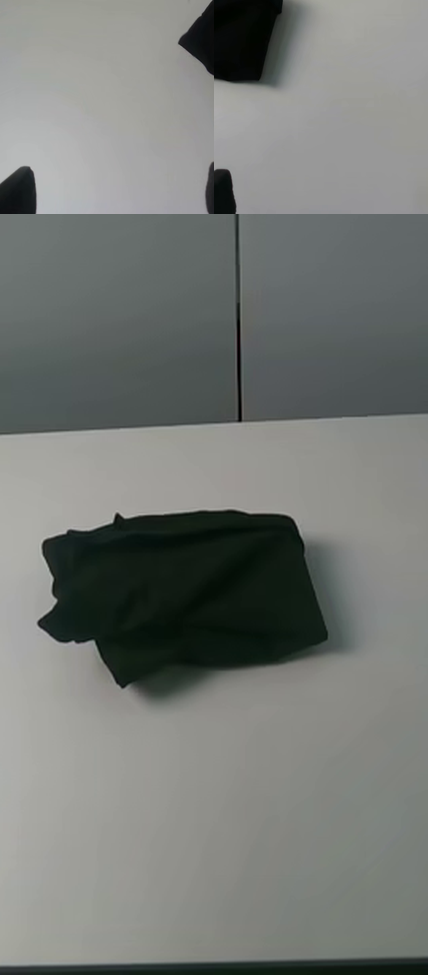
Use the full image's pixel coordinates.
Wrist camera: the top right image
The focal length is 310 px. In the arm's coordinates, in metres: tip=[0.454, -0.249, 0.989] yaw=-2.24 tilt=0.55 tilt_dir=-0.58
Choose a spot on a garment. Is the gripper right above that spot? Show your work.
Garment: pixel (227, 27)
Spot straight below the gripper: (355, 159)
Offset right in the image ≈ -0.161 m
Offset up in the image ≈ 0.168 m
Image right, in the arm's axes = (cos(yaw), sin(yaw)) = (cos(-2.24), sin(-2.24)) = (-0.620, -0.784)
Image up, in the arm's axes = (-sin(yaw), cos(yaw)) = (0.784, -0.620)
Move = offset right · image right + offset up · image up = -0.161 · (-0.620, -0.784) + 0.168 · (0.784, -0.620) = (0.232, 0.022) m
Target = tip + move = (0.454, -0.249) + (0.232, 0.022) = (0.686, -0.227) m
Distance to move = √(0.232² + 0.022²) = 0.233 m
Lined up (within 0.02 m)? 0.233 ≥ 0.02, so no
